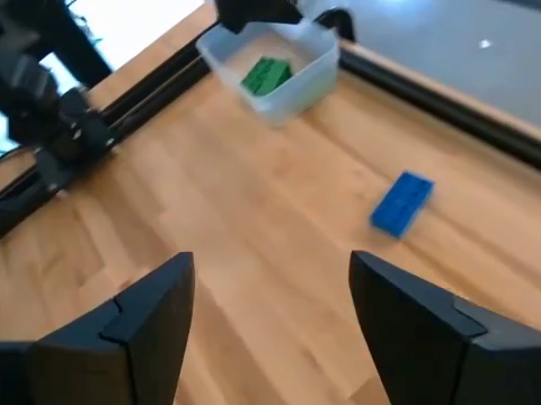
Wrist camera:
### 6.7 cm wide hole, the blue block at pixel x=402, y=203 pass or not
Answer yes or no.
Yes

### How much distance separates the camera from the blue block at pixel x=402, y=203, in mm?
About 358 mm

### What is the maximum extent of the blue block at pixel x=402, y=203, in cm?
About 6.8 cm

